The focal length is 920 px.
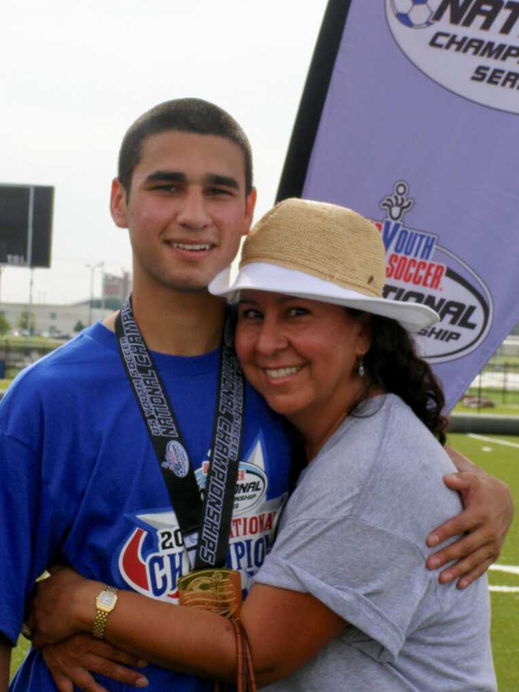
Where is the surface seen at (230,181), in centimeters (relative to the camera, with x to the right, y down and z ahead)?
(-6, -36, 201)

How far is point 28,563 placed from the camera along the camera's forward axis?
175 cm

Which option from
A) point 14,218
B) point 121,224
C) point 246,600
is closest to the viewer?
point 246,600

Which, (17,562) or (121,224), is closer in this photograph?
(17,562)

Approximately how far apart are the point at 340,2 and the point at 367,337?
0.95m

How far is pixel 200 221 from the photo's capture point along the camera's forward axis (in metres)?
1.94

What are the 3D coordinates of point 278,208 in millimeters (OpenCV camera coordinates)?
(42, -299, 2001)

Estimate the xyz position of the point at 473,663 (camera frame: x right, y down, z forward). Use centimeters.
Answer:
(43, 64, 184)

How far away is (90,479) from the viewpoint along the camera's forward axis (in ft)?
5.77

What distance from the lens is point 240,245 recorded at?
2078 mm

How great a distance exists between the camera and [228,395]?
1979 mm

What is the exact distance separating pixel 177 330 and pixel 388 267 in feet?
2.58

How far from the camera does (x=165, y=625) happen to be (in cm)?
169

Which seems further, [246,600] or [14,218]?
[14,218]

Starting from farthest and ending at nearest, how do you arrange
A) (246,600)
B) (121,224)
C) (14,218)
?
(14,218) > (121,224) > (246,600)

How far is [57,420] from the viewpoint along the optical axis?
175cm

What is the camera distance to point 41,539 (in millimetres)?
1764

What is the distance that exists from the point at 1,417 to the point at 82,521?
10.0 inches

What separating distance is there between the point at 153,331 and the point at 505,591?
432 cm

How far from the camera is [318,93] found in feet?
8.02

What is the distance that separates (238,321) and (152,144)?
0.43 metres

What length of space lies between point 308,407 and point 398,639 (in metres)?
0.51

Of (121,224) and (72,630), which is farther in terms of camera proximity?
(121,224)
